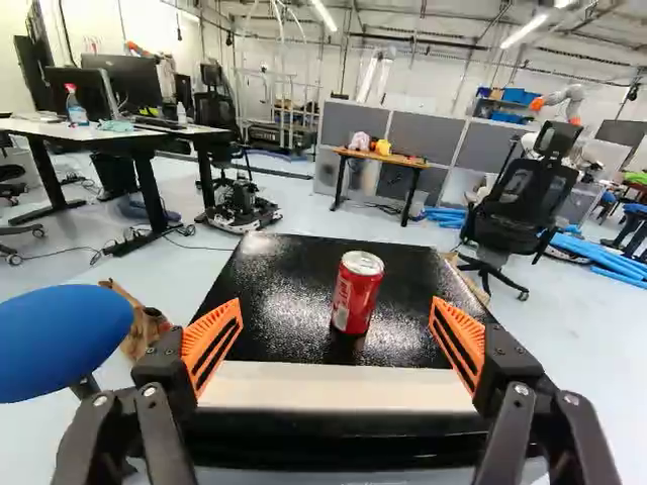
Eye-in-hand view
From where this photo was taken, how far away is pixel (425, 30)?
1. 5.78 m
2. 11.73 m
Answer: 1
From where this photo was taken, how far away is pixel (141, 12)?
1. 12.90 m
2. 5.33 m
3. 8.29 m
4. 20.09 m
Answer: 2
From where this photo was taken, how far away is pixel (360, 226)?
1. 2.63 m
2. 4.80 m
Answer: 1
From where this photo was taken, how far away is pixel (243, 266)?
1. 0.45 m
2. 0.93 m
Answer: 1
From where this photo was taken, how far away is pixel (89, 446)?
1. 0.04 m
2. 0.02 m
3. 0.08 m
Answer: 3
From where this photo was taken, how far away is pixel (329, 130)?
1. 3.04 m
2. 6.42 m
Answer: 1
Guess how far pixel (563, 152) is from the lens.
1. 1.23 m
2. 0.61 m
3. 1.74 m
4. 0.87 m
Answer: 1
